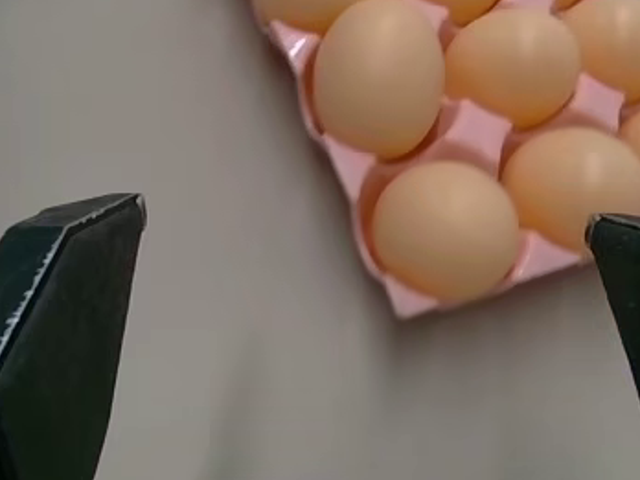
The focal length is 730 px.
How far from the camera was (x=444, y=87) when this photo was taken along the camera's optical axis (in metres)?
0.216

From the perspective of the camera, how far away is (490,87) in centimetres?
21.8

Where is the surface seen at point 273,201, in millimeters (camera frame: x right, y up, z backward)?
(-15, 13, -233)

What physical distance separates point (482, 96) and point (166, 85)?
0.108 meters

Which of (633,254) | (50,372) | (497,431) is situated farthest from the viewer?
(497,431)

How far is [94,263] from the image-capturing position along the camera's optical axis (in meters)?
0.081

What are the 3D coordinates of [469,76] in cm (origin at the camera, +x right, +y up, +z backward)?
(4.6, 5.1, -22.0)

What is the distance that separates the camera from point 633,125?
226 mm

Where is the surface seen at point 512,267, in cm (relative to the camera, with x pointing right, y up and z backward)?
(5.3, -0.7, -20.2)

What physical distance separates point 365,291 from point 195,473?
0.072 meters

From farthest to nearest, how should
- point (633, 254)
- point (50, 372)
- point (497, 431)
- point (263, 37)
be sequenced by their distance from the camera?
1. point (263, 37)
2. point (497, 431)
3. point (633, 254)
4. point (50, 372)

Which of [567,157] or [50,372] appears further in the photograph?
[567,157]

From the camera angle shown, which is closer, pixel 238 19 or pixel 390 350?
pixel 390 350

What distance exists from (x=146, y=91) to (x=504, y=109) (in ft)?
0.394

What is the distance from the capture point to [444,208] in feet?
0.632

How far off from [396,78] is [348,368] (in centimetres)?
8.3

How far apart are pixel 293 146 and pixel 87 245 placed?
6.74 inches

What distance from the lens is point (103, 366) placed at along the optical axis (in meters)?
0.086

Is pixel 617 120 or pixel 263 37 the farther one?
pixel 263 37

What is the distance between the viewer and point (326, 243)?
9.00 inches

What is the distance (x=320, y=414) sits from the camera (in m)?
0.200

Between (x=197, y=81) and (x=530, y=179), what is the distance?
11.9cm

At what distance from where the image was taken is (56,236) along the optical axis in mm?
73
